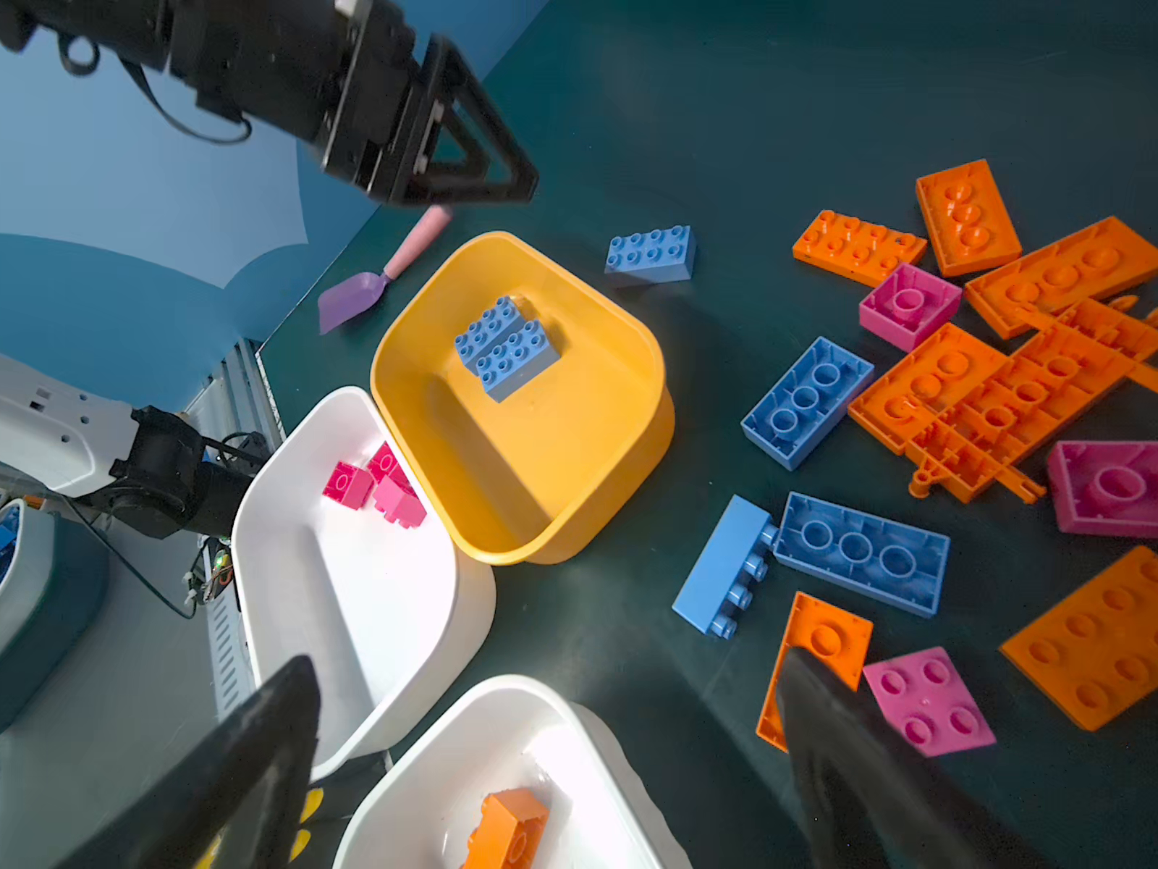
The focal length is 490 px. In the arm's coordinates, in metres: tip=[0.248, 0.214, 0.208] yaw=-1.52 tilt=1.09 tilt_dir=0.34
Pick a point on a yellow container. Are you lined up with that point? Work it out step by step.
Yellow container: at (531, 466)
Spot straight below the gripper: (721, 700)
Gap right in the picture ≈ -0.108 m
Gap up in the picture ≈ 0.143 m
Picture right, in the arm's axes = (cos(yaw), sin(yaw)) = (cos(-1.52), sin(-1.52)) = (0.051, -0.999)
Picture up, in the arm's axes = (-sin(yaw), cos(yaw)) = (0.999, 0.051)
Move = gap right · picture right + gap up · picture up = -0.108 · (0.051, -0.999) + 0.143 · (0.999, 0.051) = (0.137, 0.115) m
Target = tip + move = (0.248, 0.214) + (0.137, 0.115) = (0.385, 0.329) m
Length of the move = √(0.137² + 0.115²) = 0.179 m
Lined up (within 0.02 m)? 0.179 ≥ 0.02, so no
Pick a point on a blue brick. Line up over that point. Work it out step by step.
Blue brick: at (802, 408)
Spot straight below the gripper: (721, 700)
Gap right in the picture ≈ 0.070 m
Gap up in the picture ≈ 0.126 m
Picture right, in the arm's axes = (cos(yaw), sin(yaw)) = (cos(-1.52), sin(-1.52)) = (0.051, -0.999)
Picture up, in the arm's axes = (-sin(yaw), cos(yaw)) = (0.999, 0.051)
Move = gap right · picture right + gap up · picture up = 0.070 · (0.051, -0.999) + 0.126 · (0.999, 0.051) = (0.129, -0.064) m
Target = tip + move = (0.248, 0.214) + (0.129, -0.064) = (0.377, 0.150) m
Length of the move = √(0.129² + (-0.064)²) = 0.144 m
Lined up already (within 0.02 m)? 0.144 ≥ 0.02, so no
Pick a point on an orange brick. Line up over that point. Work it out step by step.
Orange brick: at (1115, 641)
Spot straight below the gripper: (721, 700)
Gap right in the picture ≈ 0.148 m
Gap up in the picture ≈ 0.016 m
Picture right, in the arm's axes = (cos(yaw), sin(yaw)) = (cos(-1.52), sin(-1.52)) = (0.051, -0.999)
Picture up, in the arm's axes = (-sin(yaw), cos(yaw)) = (0.999, 0.051)
Move = gap right · picture right + gap up · picture up = 0.148 · (0.051, -0.999) + 0.016 · (0.999, 0.051) = (0.024, -0.147) m
Target = tip + move = (0.248, 0.214) + (0.024, -0.147) = (0.272, 0.067) m
Length of the move = √(0.024² + (-0.147)²) = 0.149 m
Lined up already (within 0.02 m)? 0.149 ≥ 0.02, so no
